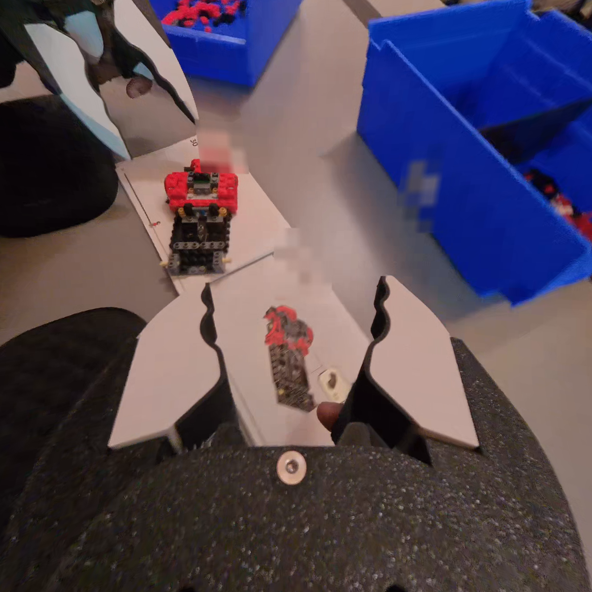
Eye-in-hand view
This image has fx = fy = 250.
1. From the camera's point of view, is the booklet page at [336, 320] more than 33 centimetres away? (yes/no)
No
2. Depth comparison between the car at [200, 218] and the spot at pixel [382, 178]: which is farther?
The spot at pixel [382, 178]
3. how far past the spot at pixel [314, 339] is the spot at pixel [301, 96], depth-wise
(in centimeters)
~12.5 centimetres
4. Tell me the distance from the viewpoint to the large blue bin at [474, 166]. (in centimeters)
~19.6 centimetres
5. The spot at pixel [245, 557] and the spot at pixel [552, 191]: which of them is farther from the lens?
The spot at pixel [552, 191]
6. distance camera the spot at pixel [187, 201]
(in centimeters)
~24.9 centimetres
7. How far apart are the spot at pixel [301, 96] and the car at [200, 218] in real space, point to point in centimeters?
~24.9 centimetres
8. Depth to the spot at pixel [533, 369], please. (in centimeters)
~23.0 centimetres
